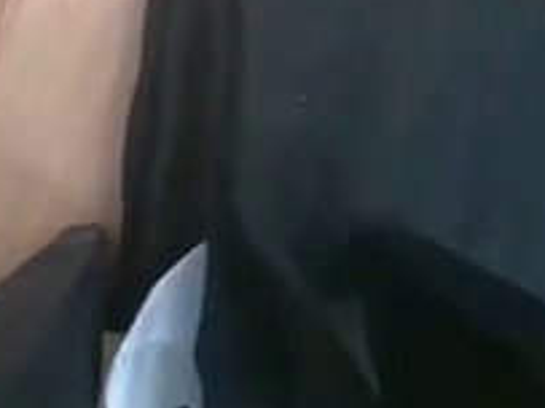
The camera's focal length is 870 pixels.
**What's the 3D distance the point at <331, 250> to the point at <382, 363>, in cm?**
Best guess: 1.4 cm.

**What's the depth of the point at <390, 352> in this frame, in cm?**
Its depth is about 9.9 cm.

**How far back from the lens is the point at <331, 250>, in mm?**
The point at <331, 250> sits about 105 mm away.

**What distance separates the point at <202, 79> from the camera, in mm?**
96 mm.

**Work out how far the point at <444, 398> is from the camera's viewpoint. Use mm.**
The camera is 88 mm from the point at <444, 398>.

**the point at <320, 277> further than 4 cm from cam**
Yes

